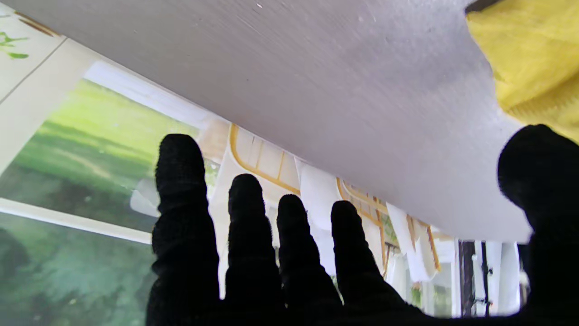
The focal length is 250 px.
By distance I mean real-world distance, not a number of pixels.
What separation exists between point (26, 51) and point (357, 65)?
37.8 centimetres

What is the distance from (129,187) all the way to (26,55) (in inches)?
7.40

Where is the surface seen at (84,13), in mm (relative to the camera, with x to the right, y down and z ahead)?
(-222, -155, 256)

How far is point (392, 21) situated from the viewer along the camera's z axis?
20.4 centimetres

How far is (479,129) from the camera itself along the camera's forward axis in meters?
0.307

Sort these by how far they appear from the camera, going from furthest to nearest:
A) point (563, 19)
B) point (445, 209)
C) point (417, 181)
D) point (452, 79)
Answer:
point (445, 209), point (417, 181), point (452, 79), point (563, 19)

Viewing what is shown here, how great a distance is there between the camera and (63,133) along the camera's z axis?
281 mm

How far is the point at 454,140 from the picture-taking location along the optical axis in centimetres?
33.9

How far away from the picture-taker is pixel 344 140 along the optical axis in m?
0.394

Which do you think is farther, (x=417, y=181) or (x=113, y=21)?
(x=417, y=181)

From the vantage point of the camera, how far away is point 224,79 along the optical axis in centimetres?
31.4

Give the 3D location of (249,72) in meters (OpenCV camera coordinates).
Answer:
(-0.055, -0.105, 0.294)

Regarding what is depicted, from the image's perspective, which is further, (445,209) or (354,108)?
(445,209)

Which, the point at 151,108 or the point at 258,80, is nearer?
the point at 258,80

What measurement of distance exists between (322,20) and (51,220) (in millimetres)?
339

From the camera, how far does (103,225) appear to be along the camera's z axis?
28.5 cm

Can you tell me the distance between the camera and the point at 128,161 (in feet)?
1.045

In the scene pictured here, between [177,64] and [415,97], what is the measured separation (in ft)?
0.940

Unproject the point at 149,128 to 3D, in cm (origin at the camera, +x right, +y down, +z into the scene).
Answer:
(-20.6, -4.6, 34.7)

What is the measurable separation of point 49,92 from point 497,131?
54.2cm

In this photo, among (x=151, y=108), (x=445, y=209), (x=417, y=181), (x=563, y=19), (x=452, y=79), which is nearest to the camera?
(x=563, y=19)

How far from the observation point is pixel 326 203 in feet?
1.859

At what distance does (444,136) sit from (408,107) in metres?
0.082
